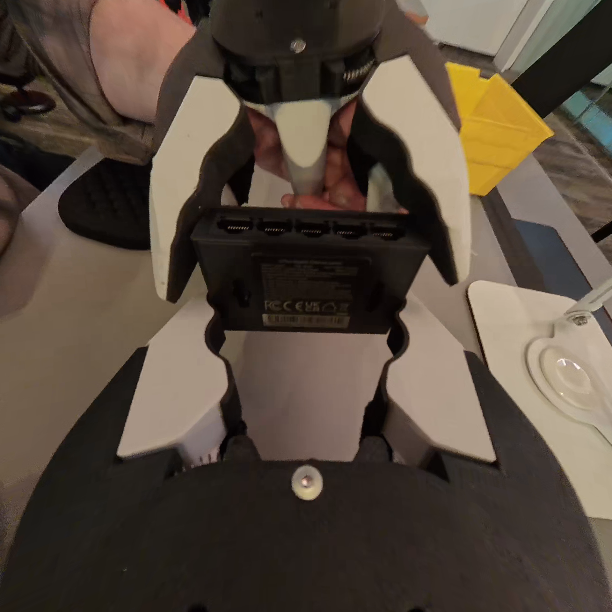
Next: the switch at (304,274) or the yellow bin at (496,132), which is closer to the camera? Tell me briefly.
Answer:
Closer: the switch
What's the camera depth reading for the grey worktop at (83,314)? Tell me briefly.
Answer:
22.2 cm or so.
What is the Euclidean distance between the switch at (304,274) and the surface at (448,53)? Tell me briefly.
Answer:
Close to 539.8 cm.
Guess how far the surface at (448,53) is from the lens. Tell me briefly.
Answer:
Maybe 362.6 cm.
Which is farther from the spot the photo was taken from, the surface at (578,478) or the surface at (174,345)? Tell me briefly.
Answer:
The more distant is the surface at (578,478).
